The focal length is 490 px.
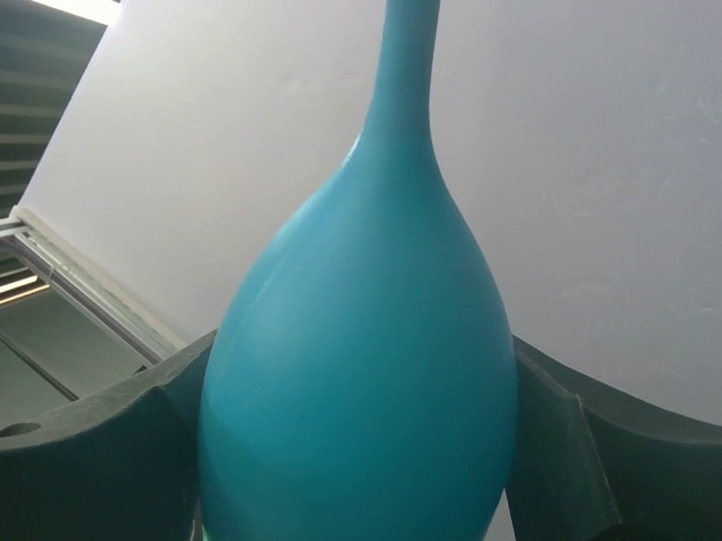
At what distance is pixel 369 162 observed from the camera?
0.321 ft

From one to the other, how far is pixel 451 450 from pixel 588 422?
29mm

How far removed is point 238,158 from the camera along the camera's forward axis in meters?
0.583

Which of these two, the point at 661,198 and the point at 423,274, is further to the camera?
the point at 661,198

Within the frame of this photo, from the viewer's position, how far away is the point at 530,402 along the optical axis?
106mm

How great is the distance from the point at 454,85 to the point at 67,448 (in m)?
0.514

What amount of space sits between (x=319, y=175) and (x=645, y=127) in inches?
13.52

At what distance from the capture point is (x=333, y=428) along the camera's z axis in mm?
95

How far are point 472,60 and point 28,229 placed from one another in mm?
614

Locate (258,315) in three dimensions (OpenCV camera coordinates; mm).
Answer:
(-21, 9, 100)

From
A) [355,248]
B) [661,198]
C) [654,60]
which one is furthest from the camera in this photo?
[661,198]

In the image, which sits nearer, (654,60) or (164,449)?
(164,449)

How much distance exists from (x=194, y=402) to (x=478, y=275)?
71mm

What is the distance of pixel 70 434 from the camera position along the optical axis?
7.2 centimetres

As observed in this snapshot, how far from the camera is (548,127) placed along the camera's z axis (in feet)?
1.650

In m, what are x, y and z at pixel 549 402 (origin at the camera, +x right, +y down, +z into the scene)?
(0.038, 0.026, 0.097)

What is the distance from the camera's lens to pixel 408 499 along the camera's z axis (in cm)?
9.8

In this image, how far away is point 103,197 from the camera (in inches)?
25.12

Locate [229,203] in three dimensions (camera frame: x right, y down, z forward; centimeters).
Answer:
(-16.1, -8.2, 60.1)

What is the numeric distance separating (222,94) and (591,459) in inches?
22.69

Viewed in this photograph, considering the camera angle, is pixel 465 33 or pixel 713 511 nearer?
pixel 713 511

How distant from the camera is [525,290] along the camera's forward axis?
1.813ft

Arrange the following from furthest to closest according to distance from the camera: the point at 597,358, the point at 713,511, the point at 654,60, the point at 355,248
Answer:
1. the point at 597,358
2. the point at 654,60
3. the point at 355,248
4. the point at 713,511
